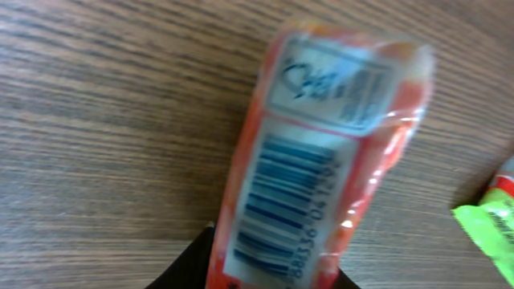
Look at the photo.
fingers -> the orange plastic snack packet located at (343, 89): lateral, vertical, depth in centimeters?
1.9 cm right, then 5.9 cm up, then 1.8 cm back.
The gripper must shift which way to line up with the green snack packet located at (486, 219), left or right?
Right.
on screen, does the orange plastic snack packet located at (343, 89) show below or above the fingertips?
Above.
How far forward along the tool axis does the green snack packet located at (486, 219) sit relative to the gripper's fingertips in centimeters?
Roughly 4.4 cm.
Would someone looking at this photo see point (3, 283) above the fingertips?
No.
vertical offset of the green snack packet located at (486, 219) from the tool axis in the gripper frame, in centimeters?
2.8 cm down.
